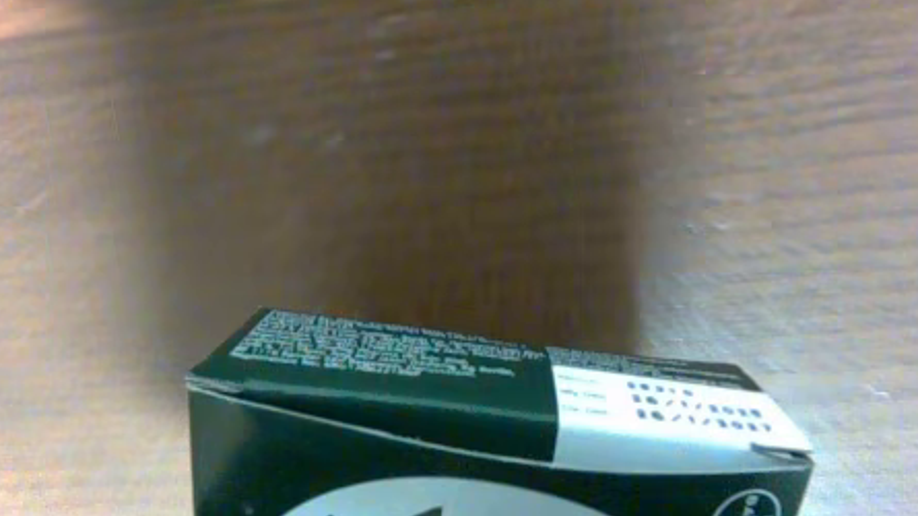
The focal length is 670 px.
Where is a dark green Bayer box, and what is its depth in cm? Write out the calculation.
Pixel: (494, 510)
Opposite edges: (194, 497), (801, 497)
Apparent size = 801 - 194 = 607 px
Physical size: about 6.3 cm
Distance = focal length * physical size / apparent size = 670 * 6.3 / 607 = 7.0 cm
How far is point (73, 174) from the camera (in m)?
0.109
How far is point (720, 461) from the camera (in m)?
0.067
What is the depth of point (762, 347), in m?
0.112
